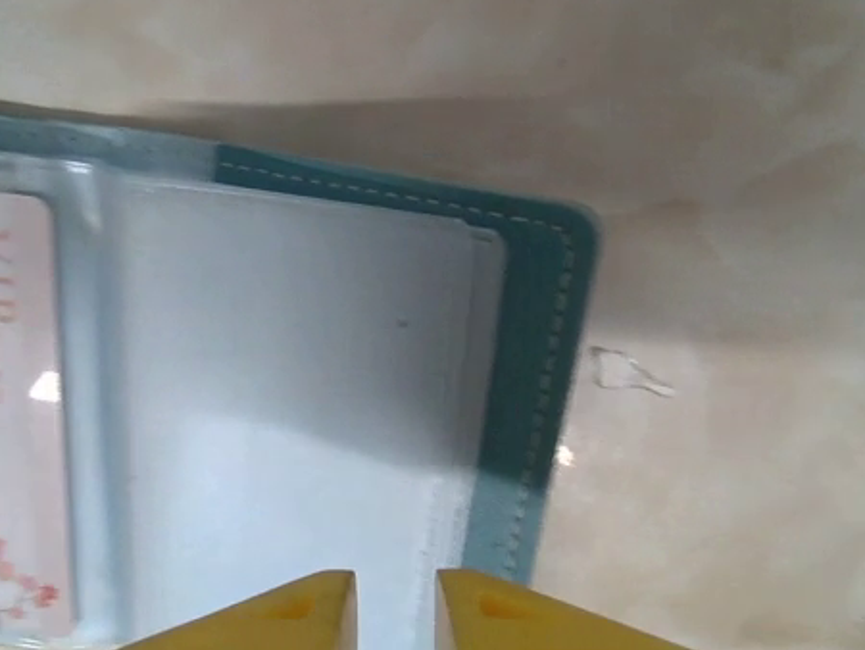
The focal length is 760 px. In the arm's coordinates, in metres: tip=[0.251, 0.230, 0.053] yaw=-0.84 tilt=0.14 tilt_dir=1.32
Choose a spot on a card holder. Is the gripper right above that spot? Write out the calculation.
Card holder: pixel (539, 370)
Going straight down, the gripper lands at: (414, 432)
Error right in the image ≈ 0.021 m
Error up in the image ≈ 0.013 m
Image right, in the arm's axes = (cos(yaw), sin(yaw)) = (cos(-0.84), sin(-0.84)) = (0.667, -0.745)
Image up, in the arm's axes = (-sin(yaw), cos(yaw)) = (0.745, 0.667)
Move = error right × image right + error up × image up = 0.021 × (0.667, -0.745) + 0.013 × (0.745, 0.667) = (0.024, -0.007) m
New position = tip + move = (0.251, 0.230) + (0.024, -0.007) = (0.275, 0.223) m
Length of the move = √(0.024² + (-0.007)²) = 0.025 m
Lined up (within 0.02 m)? 0.025 ≥ 0.02, so no
